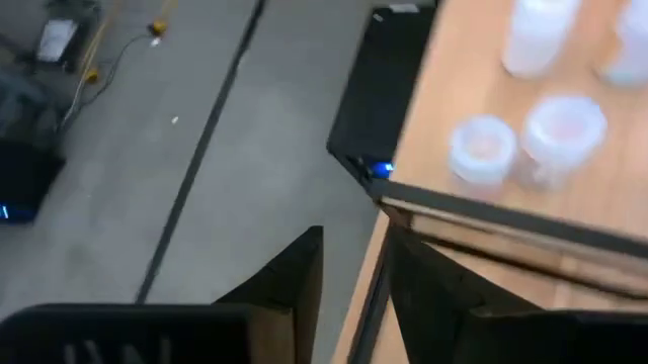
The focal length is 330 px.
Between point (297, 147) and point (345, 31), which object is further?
point (345, 31)

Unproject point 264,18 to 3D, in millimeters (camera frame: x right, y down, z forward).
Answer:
(-332, -894, 1742)

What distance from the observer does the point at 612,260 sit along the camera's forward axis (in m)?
0.173

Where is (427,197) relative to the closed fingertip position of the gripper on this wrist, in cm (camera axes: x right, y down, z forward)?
(4.9, -1.2, 8.2)

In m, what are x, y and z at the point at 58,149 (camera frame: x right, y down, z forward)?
(-1.710, -0.233, 2.063)

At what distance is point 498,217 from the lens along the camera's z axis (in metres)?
0.177

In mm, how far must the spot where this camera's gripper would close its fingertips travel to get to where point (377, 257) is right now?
258

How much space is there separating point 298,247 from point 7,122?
2888 mm

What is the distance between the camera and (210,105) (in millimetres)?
1681

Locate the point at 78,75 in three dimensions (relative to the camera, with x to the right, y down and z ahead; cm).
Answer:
(-170.3, -75.8, 222.2)

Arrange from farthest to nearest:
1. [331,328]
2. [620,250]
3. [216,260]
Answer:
1. [216,260]
2. [331,328]
3. [620,250]

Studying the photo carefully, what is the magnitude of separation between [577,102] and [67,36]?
302.6 cm

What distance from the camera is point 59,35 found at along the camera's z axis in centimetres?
229.2

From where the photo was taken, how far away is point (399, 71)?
2.755 feet

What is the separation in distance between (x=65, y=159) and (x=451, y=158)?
248.0 cm

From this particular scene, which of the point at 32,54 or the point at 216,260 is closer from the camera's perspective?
the point at 216,260

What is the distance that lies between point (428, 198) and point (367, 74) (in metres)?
0.745

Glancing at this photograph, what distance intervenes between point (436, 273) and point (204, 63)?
1.996 metres

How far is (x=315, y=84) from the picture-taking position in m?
1.480

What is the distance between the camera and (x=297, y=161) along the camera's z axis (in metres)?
1.393

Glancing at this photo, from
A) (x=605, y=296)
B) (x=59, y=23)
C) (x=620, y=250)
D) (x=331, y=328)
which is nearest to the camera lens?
(x=620, y=250)

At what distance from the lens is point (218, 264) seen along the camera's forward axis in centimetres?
137.1

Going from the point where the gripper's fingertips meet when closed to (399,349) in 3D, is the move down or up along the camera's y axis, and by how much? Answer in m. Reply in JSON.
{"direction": "down", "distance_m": 0.148}

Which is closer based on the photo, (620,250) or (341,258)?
(620,250)

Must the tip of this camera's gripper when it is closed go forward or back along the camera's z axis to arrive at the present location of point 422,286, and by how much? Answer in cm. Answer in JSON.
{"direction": "back", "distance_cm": 3.6}

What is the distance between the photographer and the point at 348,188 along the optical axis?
50.33 inches

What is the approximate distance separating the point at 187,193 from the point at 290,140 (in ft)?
1.855
